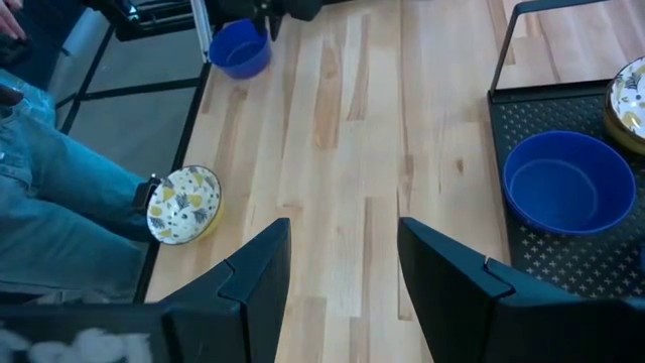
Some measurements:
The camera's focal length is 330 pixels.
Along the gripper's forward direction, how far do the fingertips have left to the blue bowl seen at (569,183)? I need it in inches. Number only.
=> 10.4
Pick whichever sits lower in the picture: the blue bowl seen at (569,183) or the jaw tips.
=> the jaw tips
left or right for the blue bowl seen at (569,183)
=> right
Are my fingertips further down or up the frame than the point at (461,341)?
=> up
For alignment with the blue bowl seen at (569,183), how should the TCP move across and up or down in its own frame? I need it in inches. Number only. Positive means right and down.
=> [11.1, 3.3]
